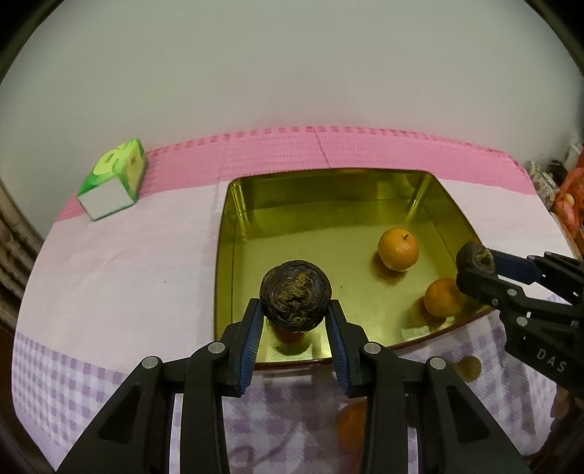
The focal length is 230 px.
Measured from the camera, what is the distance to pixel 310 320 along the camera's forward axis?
0.350ft

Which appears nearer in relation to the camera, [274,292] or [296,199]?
[274,292]

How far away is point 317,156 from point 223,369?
1.045 feet

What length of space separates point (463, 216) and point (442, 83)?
1.166 ft

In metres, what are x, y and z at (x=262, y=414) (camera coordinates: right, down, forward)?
(-0.023, 0.124, 0.130)

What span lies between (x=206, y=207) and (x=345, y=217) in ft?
0.551

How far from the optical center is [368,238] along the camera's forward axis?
22.7cm

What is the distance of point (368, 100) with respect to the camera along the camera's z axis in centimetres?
34.1

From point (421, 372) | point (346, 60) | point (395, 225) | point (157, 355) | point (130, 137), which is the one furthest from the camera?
point (130, 137)

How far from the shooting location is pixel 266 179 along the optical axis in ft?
0.716

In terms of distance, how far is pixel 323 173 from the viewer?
22.2 cm

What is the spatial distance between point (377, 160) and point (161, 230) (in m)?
0.328

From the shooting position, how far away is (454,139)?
389 millimetres

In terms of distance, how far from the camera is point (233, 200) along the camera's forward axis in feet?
0.708

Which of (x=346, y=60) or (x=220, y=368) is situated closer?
(x=220, y=368)

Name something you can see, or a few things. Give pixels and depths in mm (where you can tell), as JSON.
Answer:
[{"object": "green tissue box", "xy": [112, 180], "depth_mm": 229}, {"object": "orange", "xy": [352, 424], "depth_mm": 104}, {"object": "gold-lined tin tray", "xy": [224, 255]}, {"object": "dark round fruit", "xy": [295, 297], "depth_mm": 106}]

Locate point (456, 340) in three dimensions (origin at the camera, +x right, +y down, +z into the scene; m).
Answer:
(0.152, 0.088, 0.154)

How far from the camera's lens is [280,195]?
0.239 m
